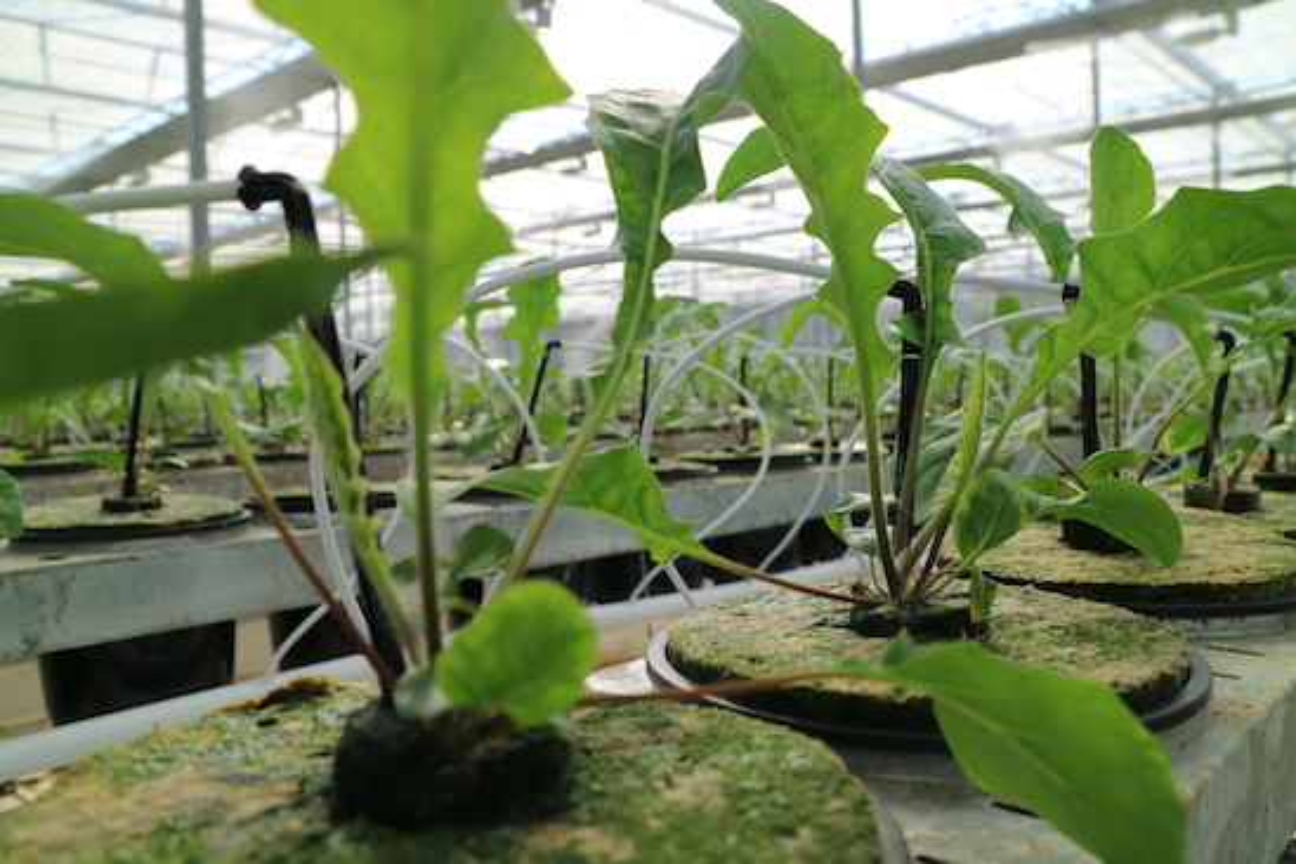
The longest side of the black pot rim seen at (910, 735) is approximately 19.0 centimetres.
The black pot rim seen at (910, 735) appears at a camera distance of 44.0 centimetres.
